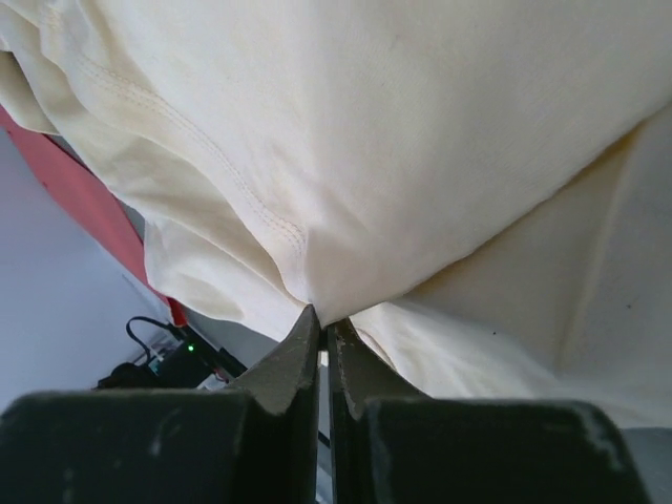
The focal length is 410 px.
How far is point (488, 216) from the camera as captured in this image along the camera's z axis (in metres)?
0.084

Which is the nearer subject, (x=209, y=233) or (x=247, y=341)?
(x=209, y=233)

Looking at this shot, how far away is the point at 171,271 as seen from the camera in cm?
21.9

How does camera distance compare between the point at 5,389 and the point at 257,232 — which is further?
the point at 5,389

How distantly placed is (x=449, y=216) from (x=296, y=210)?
60 millimetres

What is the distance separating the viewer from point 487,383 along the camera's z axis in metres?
0.124

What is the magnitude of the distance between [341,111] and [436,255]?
4.2 centimetres

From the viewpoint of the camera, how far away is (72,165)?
0.408 metres

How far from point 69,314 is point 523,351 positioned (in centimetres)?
86.1

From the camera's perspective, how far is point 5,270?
64.9cm

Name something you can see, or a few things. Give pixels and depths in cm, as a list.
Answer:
- cloth (420, 137): 8.5 cm

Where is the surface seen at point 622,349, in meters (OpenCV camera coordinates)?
(0.056, 0.018, 0.080)

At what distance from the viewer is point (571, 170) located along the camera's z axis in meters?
0.068

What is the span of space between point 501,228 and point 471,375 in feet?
0.201

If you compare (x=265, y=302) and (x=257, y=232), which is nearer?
(x=257, y=232)

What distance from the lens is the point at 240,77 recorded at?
117 mm

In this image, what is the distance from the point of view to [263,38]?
10.0cm

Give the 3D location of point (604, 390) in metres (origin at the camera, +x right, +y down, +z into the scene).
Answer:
(0.058, 0.029, 0.088)
